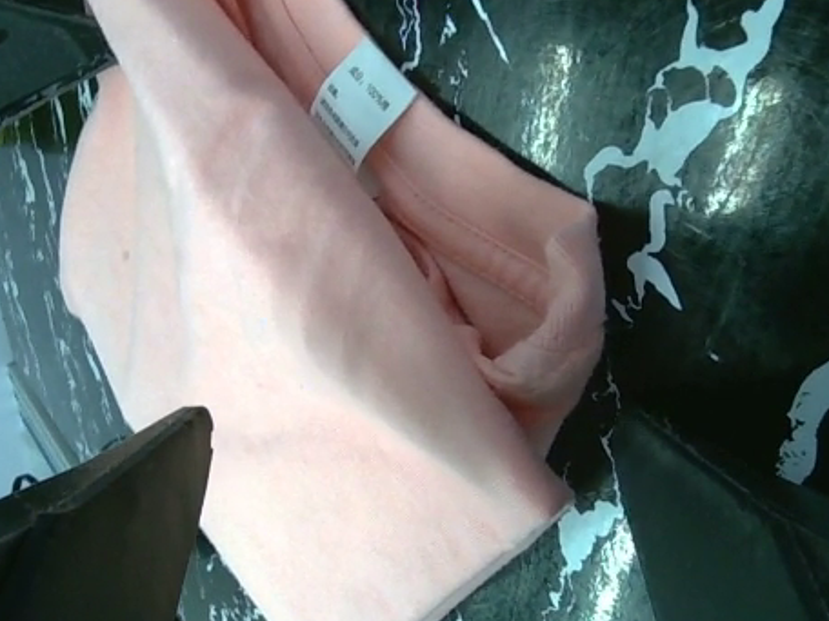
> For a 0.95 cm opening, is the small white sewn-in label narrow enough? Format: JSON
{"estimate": false}
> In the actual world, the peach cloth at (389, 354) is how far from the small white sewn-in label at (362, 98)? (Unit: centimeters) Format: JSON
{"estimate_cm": 6.8}
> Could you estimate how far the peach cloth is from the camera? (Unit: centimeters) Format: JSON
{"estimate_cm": 14.8}
